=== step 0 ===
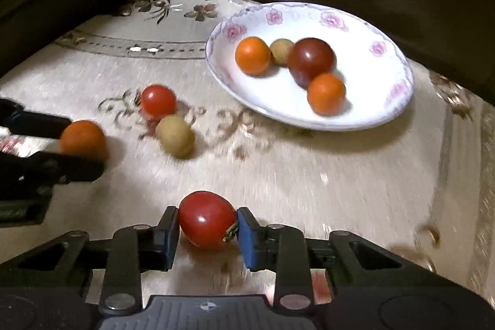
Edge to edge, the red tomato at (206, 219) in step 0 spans 1.0 inches.
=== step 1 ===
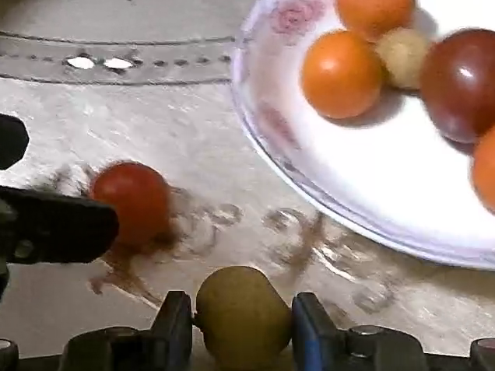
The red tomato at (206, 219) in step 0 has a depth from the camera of 5.1 inches.
